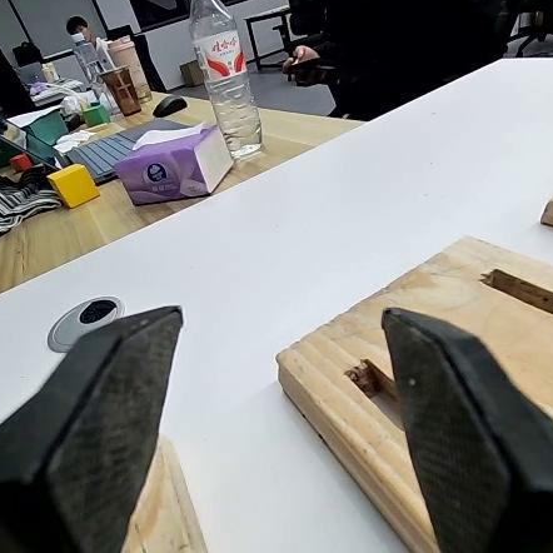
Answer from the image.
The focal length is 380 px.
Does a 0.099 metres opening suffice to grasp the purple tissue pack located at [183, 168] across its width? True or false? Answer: true
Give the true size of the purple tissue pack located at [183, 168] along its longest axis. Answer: 0.145 metres
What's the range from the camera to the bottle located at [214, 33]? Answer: 0.471 metres
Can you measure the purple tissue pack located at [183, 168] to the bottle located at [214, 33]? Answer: 0.177 metres
